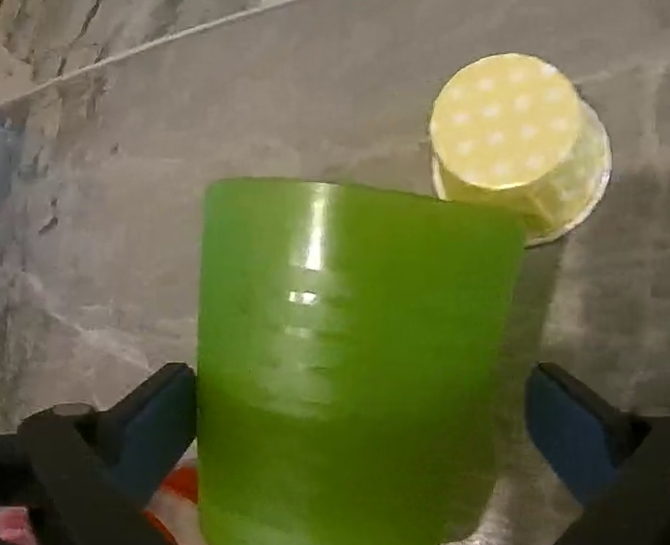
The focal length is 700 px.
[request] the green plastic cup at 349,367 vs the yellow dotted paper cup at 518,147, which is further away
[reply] yellow dotted paper cup
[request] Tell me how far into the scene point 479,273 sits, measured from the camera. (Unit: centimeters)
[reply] 13.3
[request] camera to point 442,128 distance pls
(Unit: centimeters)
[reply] 17.0
